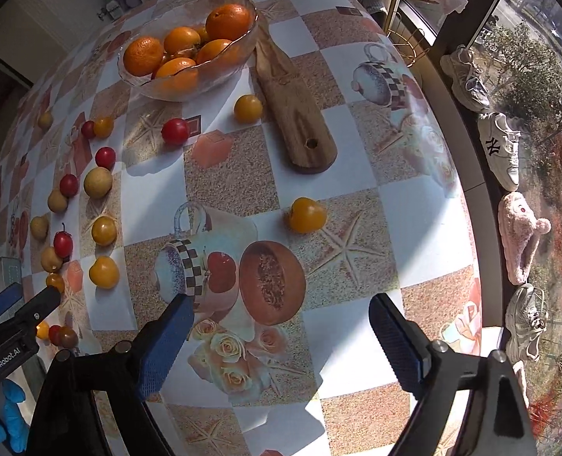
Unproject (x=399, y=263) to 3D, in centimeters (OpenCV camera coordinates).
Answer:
(7.4, 2.2, 13.6)

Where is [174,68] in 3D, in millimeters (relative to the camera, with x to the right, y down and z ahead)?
(-81, -122, 140)

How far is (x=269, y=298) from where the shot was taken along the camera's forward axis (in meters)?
0.145

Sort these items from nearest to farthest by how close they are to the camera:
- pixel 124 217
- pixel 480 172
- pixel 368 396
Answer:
1. pixel 368 396
2. pixel 124 217
3. pixel 480 172

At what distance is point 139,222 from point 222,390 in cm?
13.8

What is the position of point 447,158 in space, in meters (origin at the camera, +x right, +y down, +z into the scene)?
(0.122, -0.052, 0.140)

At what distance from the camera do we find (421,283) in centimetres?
13.1

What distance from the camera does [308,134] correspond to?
0.488 feet

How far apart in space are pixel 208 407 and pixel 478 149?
86.8 cm

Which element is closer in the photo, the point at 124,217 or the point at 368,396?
the point at 368,396

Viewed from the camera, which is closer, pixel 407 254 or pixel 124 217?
pixel 407 254

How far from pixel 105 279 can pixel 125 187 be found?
0.076 meters

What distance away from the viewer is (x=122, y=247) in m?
0.159

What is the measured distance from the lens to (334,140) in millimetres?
152

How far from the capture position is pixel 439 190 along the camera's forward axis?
13.5 cm

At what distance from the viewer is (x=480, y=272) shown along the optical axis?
58.4cm

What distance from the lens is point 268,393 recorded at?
0.135 meters

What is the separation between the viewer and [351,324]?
136 millimetres

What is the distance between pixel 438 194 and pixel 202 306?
0.573 ft

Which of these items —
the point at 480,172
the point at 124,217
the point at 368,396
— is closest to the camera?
the point at 368,396

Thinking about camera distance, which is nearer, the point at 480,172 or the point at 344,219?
the point at 344,219

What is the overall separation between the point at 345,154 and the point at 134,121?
7.36 inches

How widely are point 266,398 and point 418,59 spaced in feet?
3.551
